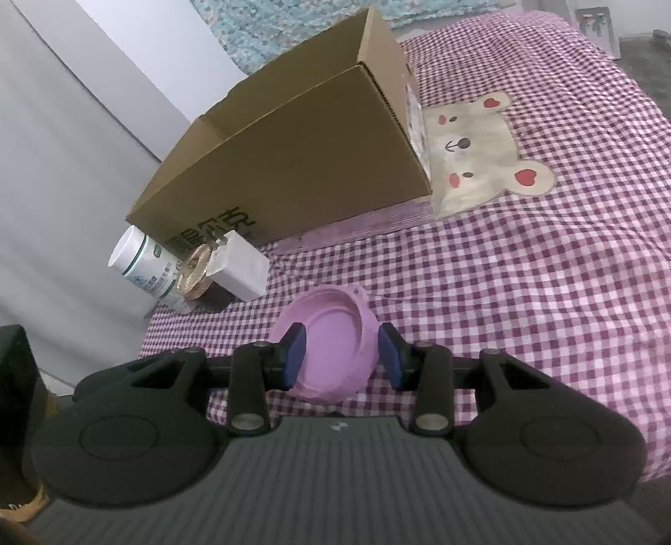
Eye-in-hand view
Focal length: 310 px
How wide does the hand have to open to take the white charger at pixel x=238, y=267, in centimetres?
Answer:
5.3
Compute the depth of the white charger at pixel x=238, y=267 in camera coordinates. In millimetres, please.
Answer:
239
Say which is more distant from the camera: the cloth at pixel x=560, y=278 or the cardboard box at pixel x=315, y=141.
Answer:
cardboard box
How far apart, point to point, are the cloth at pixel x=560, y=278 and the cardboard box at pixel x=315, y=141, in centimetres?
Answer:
16.9
